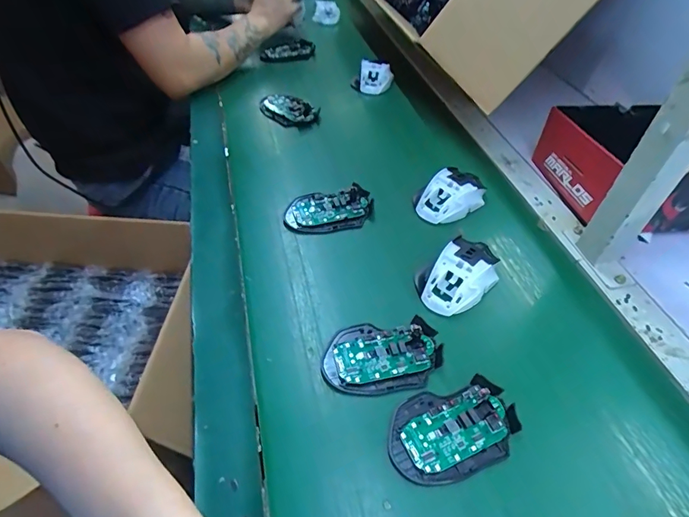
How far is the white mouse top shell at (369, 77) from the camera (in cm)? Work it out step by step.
Edge pixels: (381, 61), (365, 94)
Physical size ≈ 6.9 cm
Size in pixels = √((381 − 365)² + (94 − 61)²) = 37 px
Focal length ≈ 420 px
Depth = focal length × physical size ÷ size in pixels = 420 × 6.9 ÷ 37 = 78.3 cm
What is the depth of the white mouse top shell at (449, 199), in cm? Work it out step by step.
Edge pixels: (413, 202), (485, 202)
Physical size ≈ 9.7 cm
Size in pixels = 485 − 413 = 72 px
Depth = focal length × physical size ÷ size in pixels = 420 × 9.7 ÷ 72 = 56.6 cm
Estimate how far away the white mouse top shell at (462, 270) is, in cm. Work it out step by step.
Edge pixels: (427, 308), (488, 246)
Physical size ≈ 9.8 cm
Size in pixels = √((488 − 427)² + (308 − 246)²) = 87 px
Depth = focal length × physical size ÷ size in pixels = 420 × 9.8 ÷ 87 = 47.3 cm
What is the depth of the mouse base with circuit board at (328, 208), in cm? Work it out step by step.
Edge pixels: (283, 223), (373, 200)
Physical size ≈ 12.2 cm
Size in pixels = √((373 − 283)² + (223 − 200)²) = 93 px
Depth = focal length × physical size ÷ size in pixels = 420 × 12.2 ÷ 93 = 55.1 cm
